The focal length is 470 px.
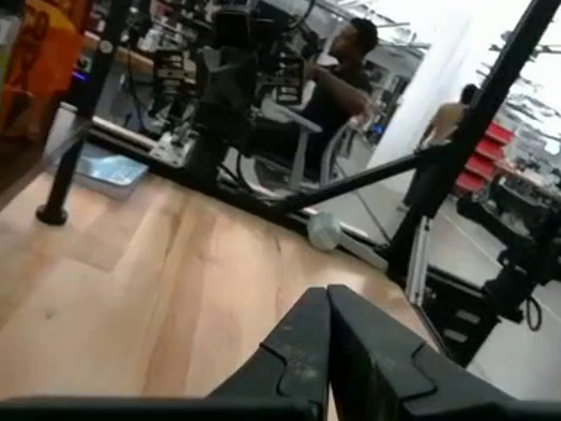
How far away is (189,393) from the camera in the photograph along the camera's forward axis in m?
0.341

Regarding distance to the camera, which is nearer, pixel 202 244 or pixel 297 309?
pixel 297 309

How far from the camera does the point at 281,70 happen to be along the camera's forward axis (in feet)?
1.908

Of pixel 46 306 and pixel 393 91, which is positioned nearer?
pixel 46 306

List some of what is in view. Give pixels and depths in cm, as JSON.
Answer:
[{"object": "person", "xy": [348, 59], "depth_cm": 277.3}]

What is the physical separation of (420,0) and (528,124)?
1.665 metres

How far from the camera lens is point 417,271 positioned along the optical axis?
29.89 inches

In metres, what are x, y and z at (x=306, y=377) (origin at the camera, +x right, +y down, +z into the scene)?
(0.003, 0.023, 0.063)

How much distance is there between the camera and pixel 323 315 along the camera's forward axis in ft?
0.283

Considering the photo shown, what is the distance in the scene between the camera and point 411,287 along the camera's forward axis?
2.449 feet

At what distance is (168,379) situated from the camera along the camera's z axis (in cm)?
34.7

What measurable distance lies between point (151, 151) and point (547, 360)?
122.79 inches

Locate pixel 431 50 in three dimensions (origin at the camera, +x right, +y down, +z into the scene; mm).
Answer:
(1518, -1604, 4768)

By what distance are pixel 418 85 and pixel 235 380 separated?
5.200 meters

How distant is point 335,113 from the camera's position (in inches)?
95.95

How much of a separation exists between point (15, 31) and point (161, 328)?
24.4 cm

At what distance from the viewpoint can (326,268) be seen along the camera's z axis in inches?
27.44

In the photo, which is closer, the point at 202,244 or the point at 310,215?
the point at 202,244
